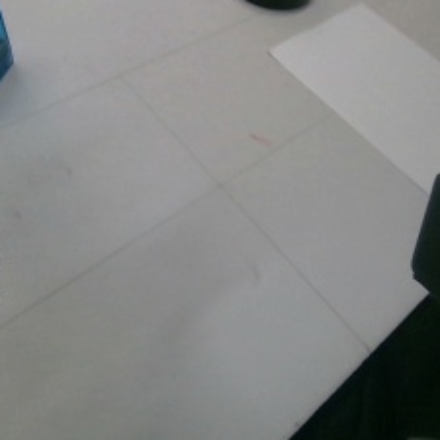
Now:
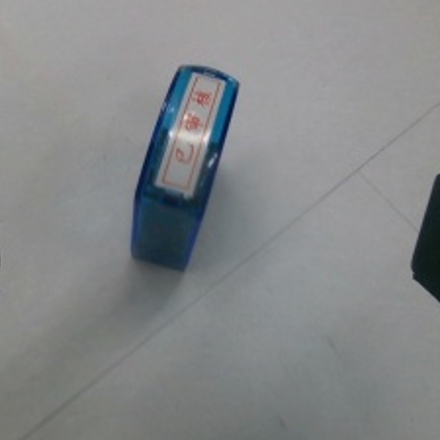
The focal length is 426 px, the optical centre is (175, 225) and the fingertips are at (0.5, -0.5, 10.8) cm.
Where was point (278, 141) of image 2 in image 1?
[65, 54]
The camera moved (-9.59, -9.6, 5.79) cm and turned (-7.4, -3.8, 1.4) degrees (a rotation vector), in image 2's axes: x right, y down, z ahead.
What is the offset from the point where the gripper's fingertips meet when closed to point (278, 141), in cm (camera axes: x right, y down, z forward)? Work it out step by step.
In image 1: (65, 54)
Lens distortion: small
Without the rotation = (65, 54) rotated by (7.4, 3.8, -1.4) degrees = (84, -8)
Shift in x = 84 - 278 = -194 px
Pixels from centre = 84 - 175 = -91 px
Depth = (focal length * move right - pixels from centre * move ahead) / shift = (426 * (-9.59) - (-91) * 5.79) / (-194) = (-4085.34 - (-526.89)) / (-194) = -3558.45 / (-194) = 18.3 cm
Right of the camera = (x - centre x) * depth / focal length = (278 - 175) * 18.3 / 426 = 4.4 cm
Down from the camera = (y - centre y) * depth / focal length = (141 - 225) * 18.3 / 426 = -3.6 cm
From the fingertips = (right, down, depth) - fingertips = (4.4, -3.6, 18.3) - (0.5, -0.5, 10.8) = (3.9, -3.1, 7.5) cm
Between the fingers? no
